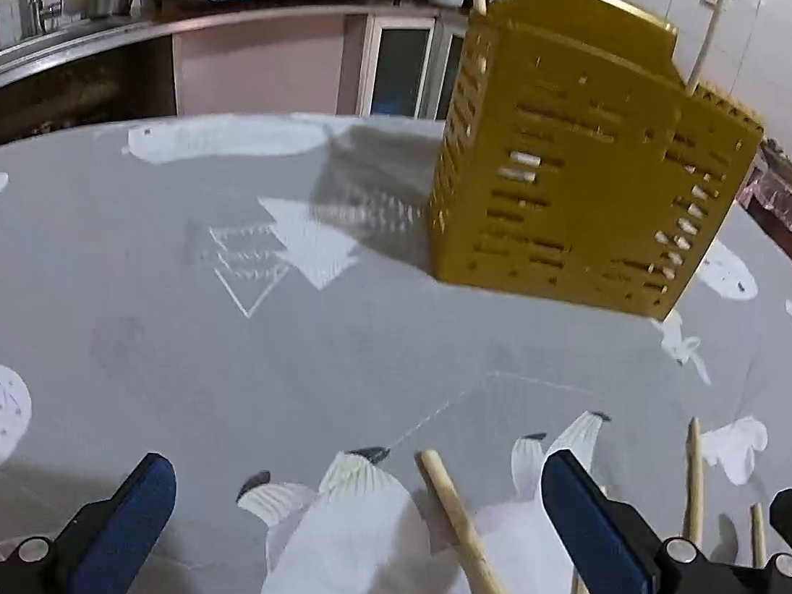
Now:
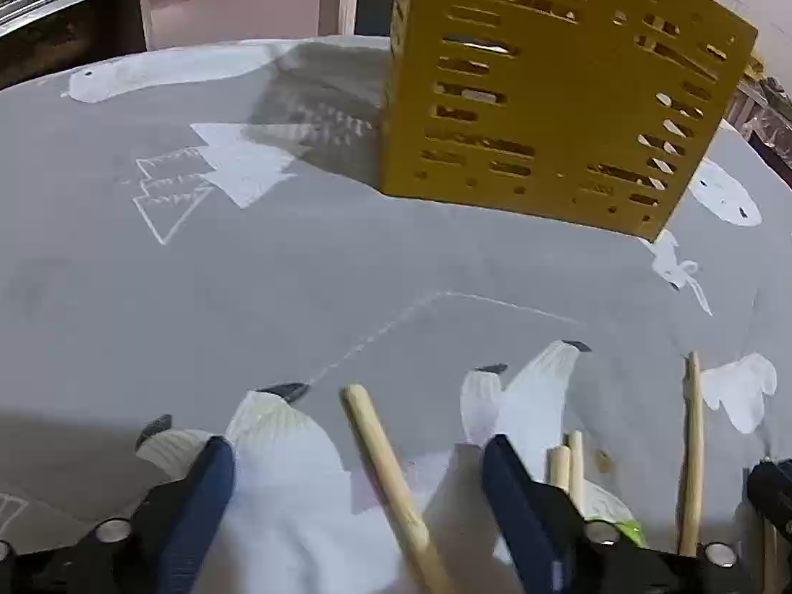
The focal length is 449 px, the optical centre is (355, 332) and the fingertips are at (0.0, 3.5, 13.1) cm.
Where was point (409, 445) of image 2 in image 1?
[474, 498]
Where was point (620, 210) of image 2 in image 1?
[635, 296]
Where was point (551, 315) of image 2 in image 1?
[579, 390]
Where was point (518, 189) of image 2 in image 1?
[551, 279]
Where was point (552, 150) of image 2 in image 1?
[583, 247]
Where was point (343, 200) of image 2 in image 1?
[405, 286]
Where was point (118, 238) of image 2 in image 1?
[204, 307]
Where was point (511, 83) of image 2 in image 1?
[554, 191]
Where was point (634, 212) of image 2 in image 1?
[647, 297]
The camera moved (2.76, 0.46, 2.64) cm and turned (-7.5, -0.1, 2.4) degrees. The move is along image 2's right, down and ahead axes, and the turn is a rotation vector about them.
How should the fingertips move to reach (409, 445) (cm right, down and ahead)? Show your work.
Match in image 1: (474, 498)
Lens distortion: too large to triangulate
Depth ≈ 12.6 cm
Right of the camera ≈ 1.6 cm
Down from the camera ≈ 3.3 cm
Offset = (right, down, depth) − fingertips = (1.6, 3.3, 12.6) − (0.0, 3.5, 13.1) = (1.6, -0.2, -0.5) cm
Is that point where the fingertips would close? yes
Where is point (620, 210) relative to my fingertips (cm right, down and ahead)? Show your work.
Match in image 1: (635, 296)
Lens distortion: too large to triangulate
Depth ≈ 18.5 cm
Right of the camera ≈ 12.9 cm
Down from the camera ≈ -6.0 cm
Offset = (right, down, depth) − fingertips = (12.9, -6.0, 18.5) − (0.0, 3.5, 13.1) = (12.9, -9.5, 5.4) cm
Is that point where the fingertips would close? no
